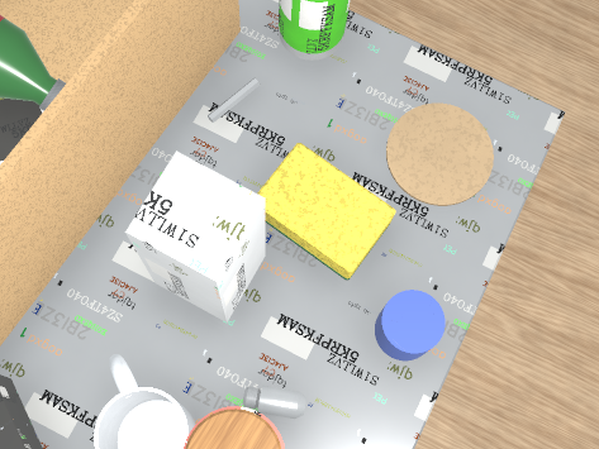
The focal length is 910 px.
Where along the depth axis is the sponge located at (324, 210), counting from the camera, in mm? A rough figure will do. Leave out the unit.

808

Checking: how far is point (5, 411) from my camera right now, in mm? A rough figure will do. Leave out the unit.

732

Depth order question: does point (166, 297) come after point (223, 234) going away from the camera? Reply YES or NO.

YES.

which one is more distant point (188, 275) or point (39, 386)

point (39, 386)

